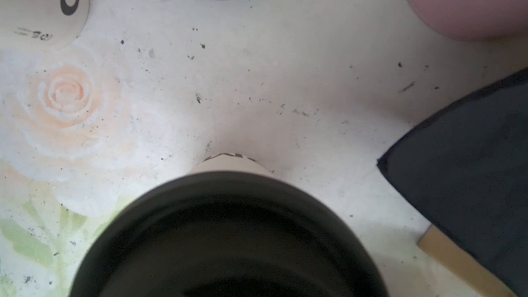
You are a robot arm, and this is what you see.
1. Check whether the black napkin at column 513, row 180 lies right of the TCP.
Yes.
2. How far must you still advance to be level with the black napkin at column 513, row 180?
Around 3.7 cm.
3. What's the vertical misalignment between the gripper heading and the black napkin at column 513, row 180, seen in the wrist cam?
2.0 cm up.
